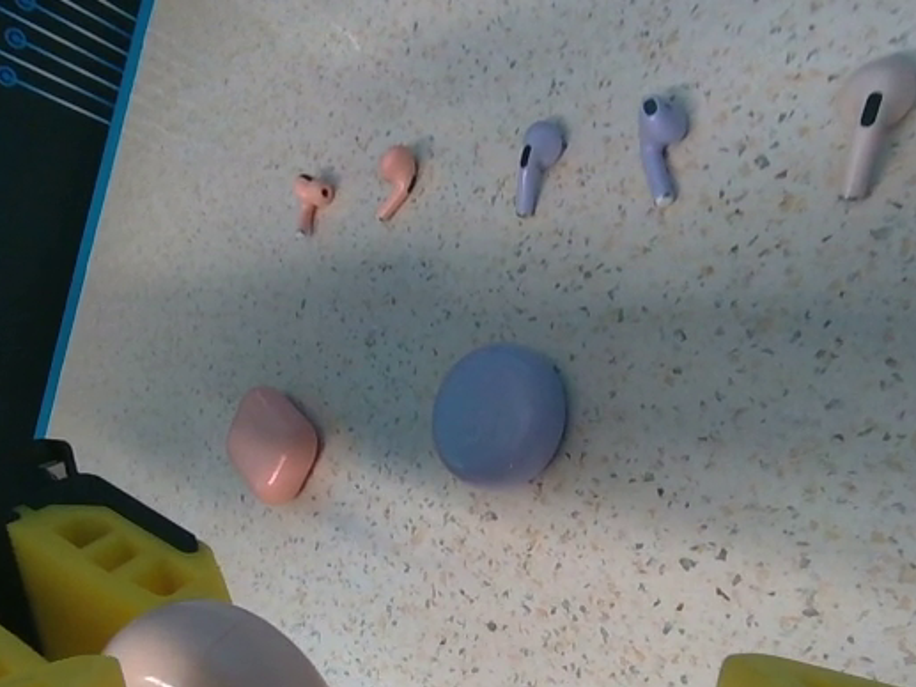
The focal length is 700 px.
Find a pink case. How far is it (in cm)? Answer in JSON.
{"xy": [273, 445], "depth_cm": 31.4}
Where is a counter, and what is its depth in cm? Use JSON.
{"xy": [725, 445], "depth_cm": 18.5}
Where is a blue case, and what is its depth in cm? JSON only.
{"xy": [498, 413], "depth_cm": 22.0}
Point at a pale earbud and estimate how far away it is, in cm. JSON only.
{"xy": [876, 110], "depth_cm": 16.1}
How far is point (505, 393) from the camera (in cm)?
21.9
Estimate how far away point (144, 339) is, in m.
0.507
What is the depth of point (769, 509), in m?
0.174
